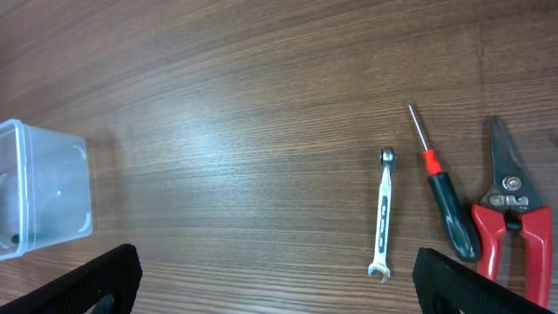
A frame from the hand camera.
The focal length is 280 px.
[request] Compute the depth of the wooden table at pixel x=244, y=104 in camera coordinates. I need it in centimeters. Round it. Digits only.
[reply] 35
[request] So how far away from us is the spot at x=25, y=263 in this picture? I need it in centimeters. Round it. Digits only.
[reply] 50
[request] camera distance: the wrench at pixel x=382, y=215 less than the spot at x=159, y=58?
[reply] yep
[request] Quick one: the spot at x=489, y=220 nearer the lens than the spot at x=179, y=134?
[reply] yep
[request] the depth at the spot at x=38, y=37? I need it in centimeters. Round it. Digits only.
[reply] 55
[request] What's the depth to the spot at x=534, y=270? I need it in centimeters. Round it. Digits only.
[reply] 22
